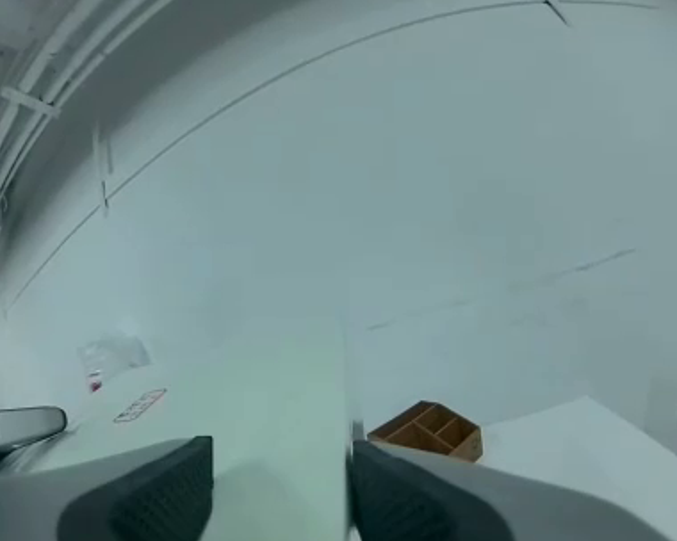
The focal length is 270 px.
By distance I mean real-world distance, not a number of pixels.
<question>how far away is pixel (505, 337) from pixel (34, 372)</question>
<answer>About 3.498 m</answer>
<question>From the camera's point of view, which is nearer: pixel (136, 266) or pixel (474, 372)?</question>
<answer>Pixel (474, 372)</answer>
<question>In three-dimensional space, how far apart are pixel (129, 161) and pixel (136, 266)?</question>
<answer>About 0.630 m</answer>
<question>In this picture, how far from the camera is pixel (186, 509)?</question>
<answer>About 0.058 m</answer>
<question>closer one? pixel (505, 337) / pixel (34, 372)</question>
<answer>Pixel (505, 337)</answer>
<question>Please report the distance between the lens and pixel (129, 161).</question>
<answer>About 1.193 m</answer>
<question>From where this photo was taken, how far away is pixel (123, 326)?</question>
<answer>About 1.135 m</answer>
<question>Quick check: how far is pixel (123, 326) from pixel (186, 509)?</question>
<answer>About 1.555 m</answer>
